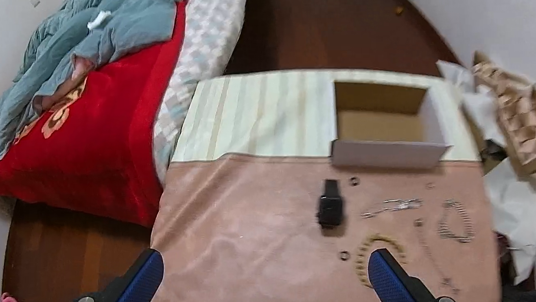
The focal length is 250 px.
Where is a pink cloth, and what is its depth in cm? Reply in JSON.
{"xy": [263, 267], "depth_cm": 32.9}
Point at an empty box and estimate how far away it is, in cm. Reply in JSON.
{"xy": [385, 129], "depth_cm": 39.0}
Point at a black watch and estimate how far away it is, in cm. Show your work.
Pixel: (330, 206)
Edges: (318, 204), (344, 204)
Size in the image = 344 - 318 = 26 px
True size ≈ 3.3 cm
Depth = focal length · true size / size in the image = 250 · 3.3 / 26 = 31.7 cm
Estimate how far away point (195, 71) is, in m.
0.53
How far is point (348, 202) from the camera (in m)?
0.35
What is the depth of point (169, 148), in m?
0.45
